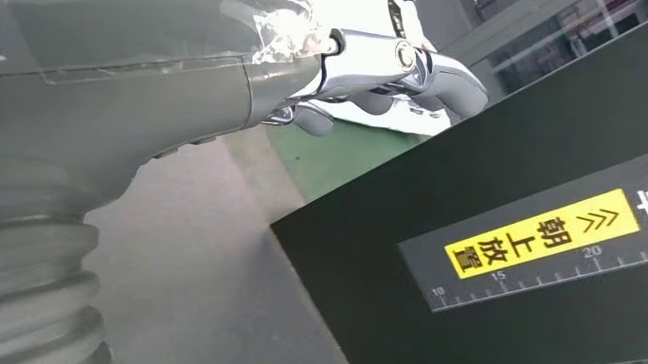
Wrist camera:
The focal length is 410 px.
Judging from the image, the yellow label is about 8.2 cm long.
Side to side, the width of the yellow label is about 1.9 cm.
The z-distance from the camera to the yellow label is 16.7 cm.
